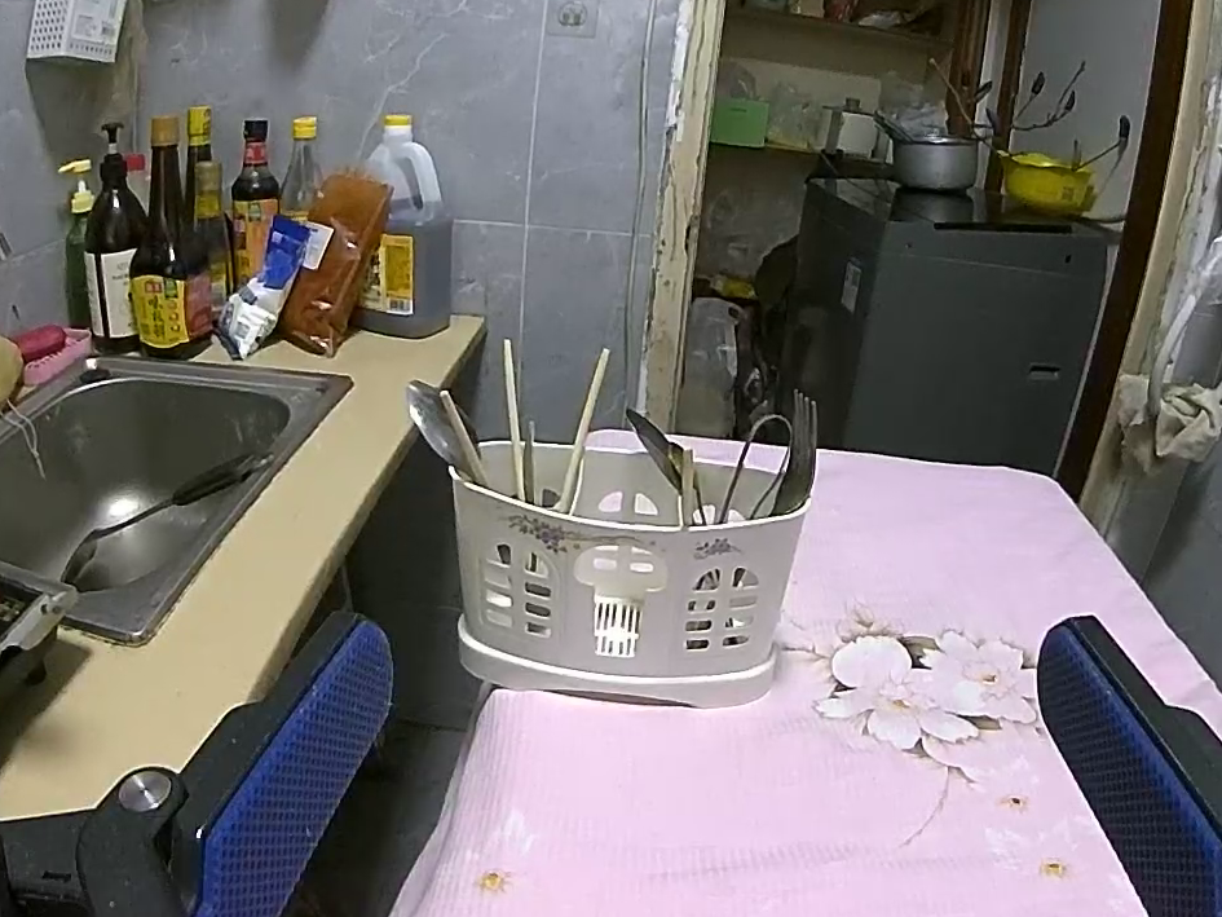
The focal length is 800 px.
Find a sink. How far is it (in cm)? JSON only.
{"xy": [122, 479], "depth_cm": 68.8}
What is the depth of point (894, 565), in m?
0.585
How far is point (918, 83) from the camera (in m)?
2.154
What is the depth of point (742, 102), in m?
2.002
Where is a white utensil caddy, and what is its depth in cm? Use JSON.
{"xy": [632, 576], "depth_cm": 39.1}
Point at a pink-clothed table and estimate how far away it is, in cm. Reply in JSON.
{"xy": [807, 893], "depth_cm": 31.5}
